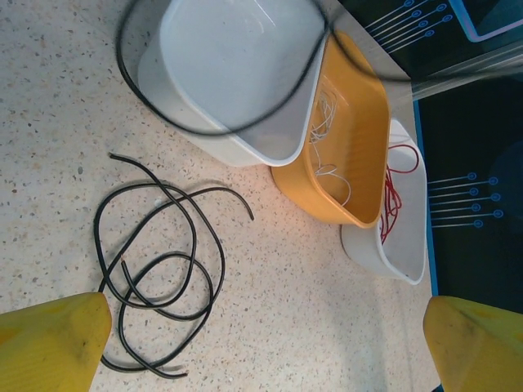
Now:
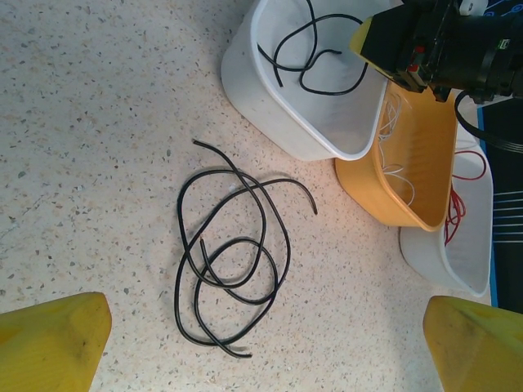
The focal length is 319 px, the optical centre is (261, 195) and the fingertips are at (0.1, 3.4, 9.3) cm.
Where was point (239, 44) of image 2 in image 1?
[154, 51]
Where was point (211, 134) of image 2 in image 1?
[130, 146]
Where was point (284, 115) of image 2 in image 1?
[205, 125]
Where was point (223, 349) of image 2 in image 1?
[155, 373]
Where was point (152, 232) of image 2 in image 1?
[64, 258]
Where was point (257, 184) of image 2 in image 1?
[185, 195]
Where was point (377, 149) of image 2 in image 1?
[309, 151]
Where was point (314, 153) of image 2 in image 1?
[243, 160]
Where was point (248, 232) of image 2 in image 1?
[178, 246]
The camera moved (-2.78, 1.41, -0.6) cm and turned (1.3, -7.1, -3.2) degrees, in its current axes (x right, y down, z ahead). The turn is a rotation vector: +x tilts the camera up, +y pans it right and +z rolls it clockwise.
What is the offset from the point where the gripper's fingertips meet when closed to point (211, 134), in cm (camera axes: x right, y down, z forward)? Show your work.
Match in image 1: (130, 146)
Lens distortion: small
Without the rotation = (130, 146) rotated by (-1.3, 7.1, 3.2) degrees = (177, 149)
Disparity in x = 177 - 211 = -34 px
Pixels from centre = 177 - 261 = -84 px
Depth = (focal length * move right - pixels from centre * move ahead) / disparity = (319 * (-2.78) - (-84) * (-0.6)) / (-34) = (-886.82 - 50.4) / (-34) = -937.22 / (-34) = 27.6 cm
Right of the camera = (x - centre x) * depth / focal length = (211 - 261) * 27.6 / 319 = -4.3 cm
Down from the camera = (y - centre y) * depth / focal length = (134 - 195) * 27.6 / 319 = -5.3 cm
From the fingertips = (right, down, depth) - fingertips = (-4.3, -5.3, 27.6) - (0.1, 3.4, 9.3) = (-4.4, -8.7, 18.3) cm
If I closed now, would that point be between the fingertips? no
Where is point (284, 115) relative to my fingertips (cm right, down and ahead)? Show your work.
Match in image 1: (205, 125)
Lens distortion: small
Without the rotation = (205, 125) rotated by (-1.3, 7.1, 3.2) degrees = (249, 132)
Disparity in x = 249 - 284 = -35 px
Pixels from centre = 249 - 261 = -12 px
Depth = (focal length * move right - pixels from centre * move ahead) / disparity = (319 * (-2.78) - (-12) * (-0.6)) / (-35) = (-886.82 - 7.2) / (-35) = -894.02 / (-35) = 25.5 cm
Right of the camera = (x - centre x) * depth / focal length = (284 - 261) * 25.5 / 319 = 1.8 cm
Down from the camera = (y - centre y) * depth / focal length = (115 - 195) * 25.5 / 319 = -6.4 cm
From the fingertips = (right, down, depth) - fingertips = (1.8, -6.4, 25.5) - (0.1, 3.4, 9.3) = (1.7, -9.8, 16.2) cm
If I closed now, would that point be between the fingertips? no
